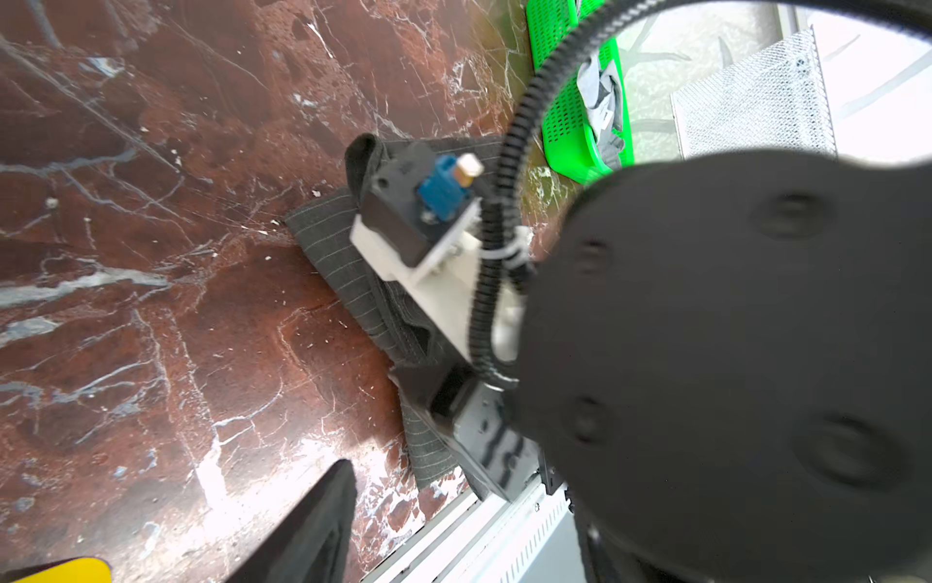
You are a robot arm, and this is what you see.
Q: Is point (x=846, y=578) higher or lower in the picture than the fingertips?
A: Point (x=846, y=578) is lower in the picture.
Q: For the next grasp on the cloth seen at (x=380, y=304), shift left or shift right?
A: Looks like left.
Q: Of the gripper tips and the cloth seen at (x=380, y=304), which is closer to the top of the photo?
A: The cloth seen at (x=380, y=304) is closer to the top edge than the gripper tips.
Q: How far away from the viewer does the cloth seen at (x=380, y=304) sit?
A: I'd say 25 cm.
